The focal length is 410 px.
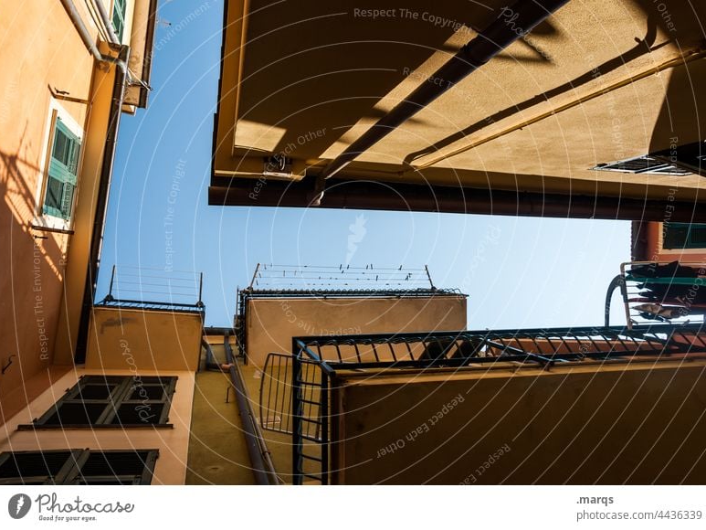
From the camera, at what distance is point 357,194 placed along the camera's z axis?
19.7 feet

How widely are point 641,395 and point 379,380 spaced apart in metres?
2.36

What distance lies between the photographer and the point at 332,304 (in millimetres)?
10745

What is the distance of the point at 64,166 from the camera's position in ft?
21.0

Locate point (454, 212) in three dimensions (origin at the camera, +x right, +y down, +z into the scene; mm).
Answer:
(1615, -837, 6542)

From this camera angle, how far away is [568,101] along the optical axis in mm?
3881

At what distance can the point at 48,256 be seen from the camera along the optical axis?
641cm

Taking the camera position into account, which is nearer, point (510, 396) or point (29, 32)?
point (510, 396)

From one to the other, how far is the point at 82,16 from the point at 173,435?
6.26 meters

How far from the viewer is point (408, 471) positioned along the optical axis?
294 cm

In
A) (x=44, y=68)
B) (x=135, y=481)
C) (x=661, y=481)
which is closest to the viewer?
(x=661, y=481)

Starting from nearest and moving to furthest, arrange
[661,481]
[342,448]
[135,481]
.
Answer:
[342,448] → [661,481] → [135,481]

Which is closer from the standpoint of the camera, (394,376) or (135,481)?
(394,376)

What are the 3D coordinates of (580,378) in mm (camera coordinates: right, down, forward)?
(1875, 938, 3380)

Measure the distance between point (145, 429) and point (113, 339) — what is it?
325 cm

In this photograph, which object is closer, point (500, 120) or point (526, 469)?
point (526, 469)

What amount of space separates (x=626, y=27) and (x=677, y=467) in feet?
11.7

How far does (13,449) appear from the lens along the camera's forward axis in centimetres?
462

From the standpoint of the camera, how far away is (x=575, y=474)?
3299 mm

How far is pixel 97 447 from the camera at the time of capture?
495 cm

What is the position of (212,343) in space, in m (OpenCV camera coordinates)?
(-4.07, 2.26, 11.93)

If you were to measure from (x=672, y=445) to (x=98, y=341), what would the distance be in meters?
8.84

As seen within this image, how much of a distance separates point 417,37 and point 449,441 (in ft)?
9.53
